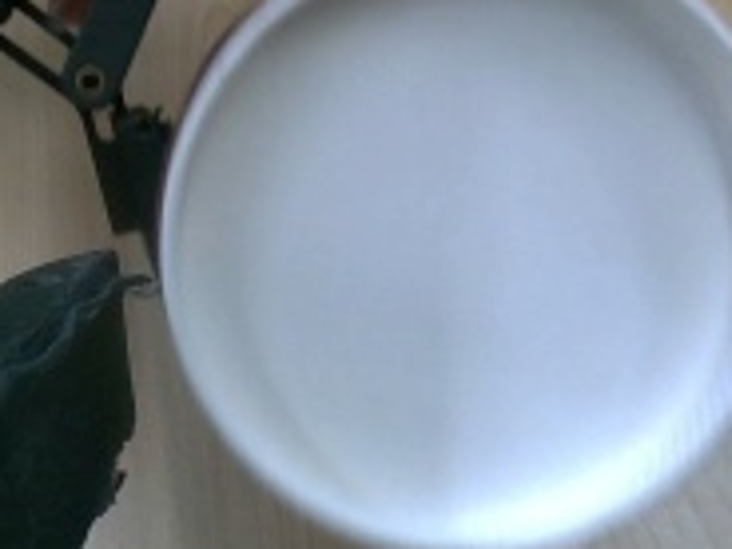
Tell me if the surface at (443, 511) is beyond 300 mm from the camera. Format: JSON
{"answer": false}

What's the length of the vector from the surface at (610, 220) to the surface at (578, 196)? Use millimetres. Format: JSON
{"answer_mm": 5}

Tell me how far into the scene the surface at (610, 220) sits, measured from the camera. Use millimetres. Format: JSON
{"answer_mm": 93}

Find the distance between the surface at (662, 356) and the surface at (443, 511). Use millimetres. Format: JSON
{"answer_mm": 35}

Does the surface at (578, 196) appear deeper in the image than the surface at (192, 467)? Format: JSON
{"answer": false}

